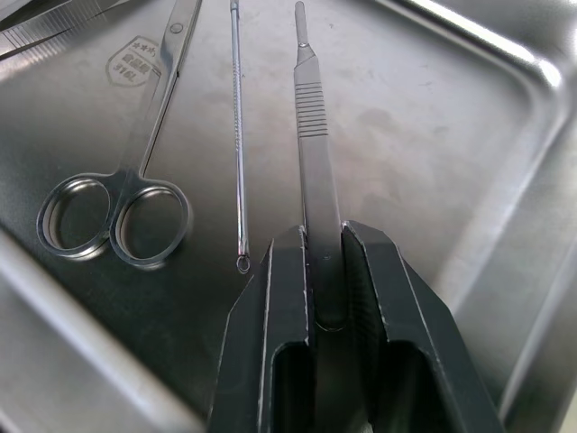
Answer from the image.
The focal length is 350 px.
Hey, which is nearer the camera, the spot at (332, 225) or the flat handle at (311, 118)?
spot at (332, 225)
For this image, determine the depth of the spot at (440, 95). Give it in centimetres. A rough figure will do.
13
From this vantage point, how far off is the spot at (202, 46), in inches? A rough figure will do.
5
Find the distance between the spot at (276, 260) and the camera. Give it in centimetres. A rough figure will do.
8
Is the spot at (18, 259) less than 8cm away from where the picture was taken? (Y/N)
N
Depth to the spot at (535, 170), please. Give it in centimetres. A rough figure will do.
12
